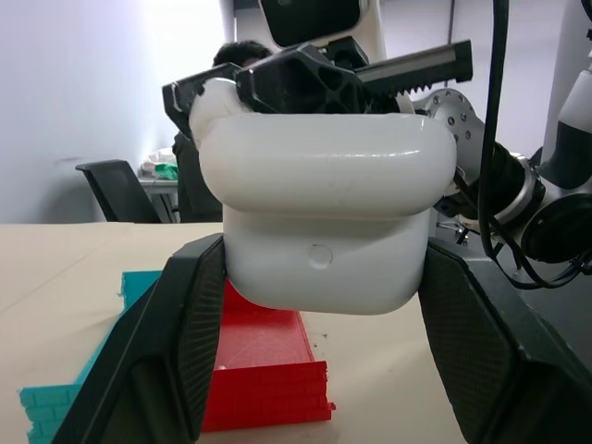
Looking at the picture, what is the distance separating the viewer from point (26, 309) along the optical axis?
0.371 meters

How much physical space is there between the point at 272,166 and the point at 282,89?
34mm

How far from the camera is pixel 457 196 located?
27.0 cm

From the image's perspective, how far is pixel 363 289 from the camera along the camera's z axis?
3.35 inches

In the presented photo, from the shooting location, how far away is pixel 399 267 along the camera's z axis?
0.273ft

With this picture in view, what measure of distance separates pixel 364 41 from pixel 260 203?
0.111 metres

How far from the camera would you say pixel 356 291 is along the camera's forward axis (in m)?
0.086

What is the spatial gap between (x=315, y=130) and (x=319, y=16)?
0.316 feet

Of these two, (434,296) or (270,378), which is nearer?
(434,296)

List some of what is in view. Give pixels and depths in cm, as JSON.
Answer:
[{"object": "white case", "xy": [324, 204], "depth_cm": 7.6}]

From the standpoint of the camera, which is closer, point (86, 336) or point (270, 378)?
point (270, 378)

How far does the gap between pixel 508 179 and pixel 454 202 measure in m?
0.039

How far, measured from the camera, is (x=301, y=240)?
86 mm

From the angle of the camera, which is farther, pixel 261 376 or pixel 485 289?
pixel 261 376

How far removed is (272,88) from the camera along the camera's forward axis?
97mm

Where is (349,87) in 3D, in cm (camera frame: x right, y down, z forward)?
(1.7, -4.2, 11.3)

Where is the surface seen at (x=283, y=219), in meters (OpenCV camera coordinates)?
(-0.003, -0.001, 0.086)

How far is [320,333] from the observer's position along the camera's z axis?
1.008 feet
